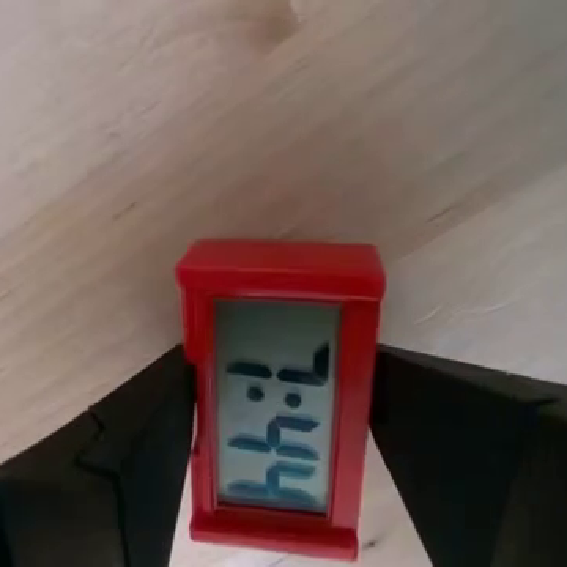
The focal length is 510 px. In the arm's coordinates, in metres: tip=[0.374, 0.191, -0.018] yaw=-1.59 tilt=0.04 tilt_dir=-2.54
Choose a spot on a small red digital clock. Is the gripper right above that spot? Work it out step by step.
Small red digital clock: pixel (281, 413)
Spot straight below the gripper: (285, 368)
Error right in the picture ≈ -0.002 m
Error up in the picture ≈ 0.000 m
Picture right, in the arm's axes = (cos(yaw), sin(yaw)) = (cos(-1.59), sin(-1.59)) = (-0.019, -1.000)
Picture up, in the arm's axes = (-sin(yaw), cos(yaw)) = (1.000, -0.019)
Move = error right × picture right + error up × picture up = -0.002 × (-0.019, -1.000) + 0.000 × (1.000, -0.019) = (0.000, 0.002) m
New position = tip + move = (0.374, 0.191) + (0.000, 0.002) = (0.374, 0.193) m
Length of the move = √(0.000² + 0.002²) = 0.002 m
Lined up (within 0.02 m)? 0.002 < 0.02, so yes
